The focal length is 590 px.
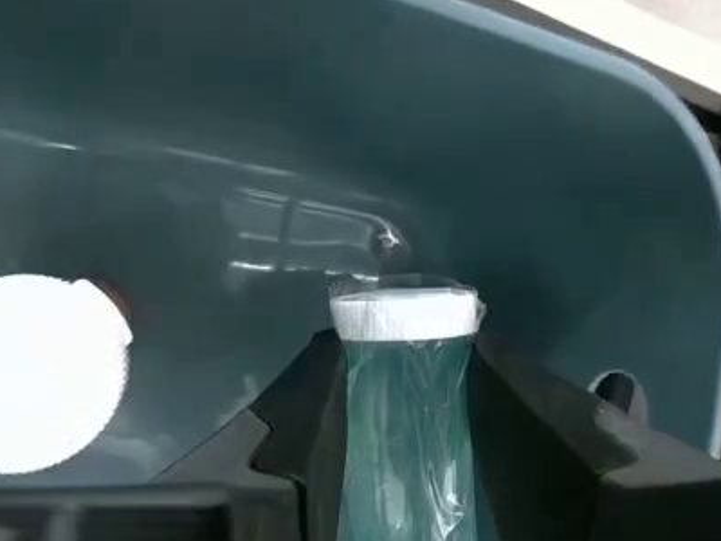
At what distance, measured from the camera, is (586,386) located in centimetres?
12.0

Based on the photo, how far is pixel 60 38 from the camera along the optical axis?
0.10 metres

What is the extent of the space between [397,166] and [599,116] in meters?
0.05

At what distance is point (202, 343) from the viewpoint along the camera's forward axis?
0.15m

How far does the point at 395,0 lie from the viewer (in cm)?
7.8

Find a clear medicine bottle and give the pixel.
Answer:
(402, 428)

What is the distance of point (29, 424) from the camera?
7.9 cm

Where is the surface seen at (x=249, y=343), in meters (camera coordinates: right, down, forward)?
(-0.028, 0.018, 0.149)

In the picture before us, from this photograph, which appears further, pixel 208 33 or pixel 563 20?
pixel 563 20

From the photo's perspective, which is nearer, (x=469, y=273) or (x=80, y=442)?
(x=80, y=442)

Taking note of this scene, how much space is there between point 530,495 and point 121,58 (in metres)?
0.10

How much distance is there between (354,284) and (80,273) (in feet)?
0.22

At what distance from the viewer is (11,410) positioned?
0.258 feet

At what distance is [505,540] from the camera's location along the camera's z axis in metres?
0.09

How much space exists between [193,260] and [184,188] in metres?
0.02

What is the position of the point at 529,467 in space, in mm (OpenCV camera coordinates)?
(23, 26, 79)

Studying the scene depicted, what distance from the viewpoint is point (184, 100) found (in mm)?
120

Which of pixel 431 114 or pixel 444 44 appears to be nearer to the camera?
pixel 444 44
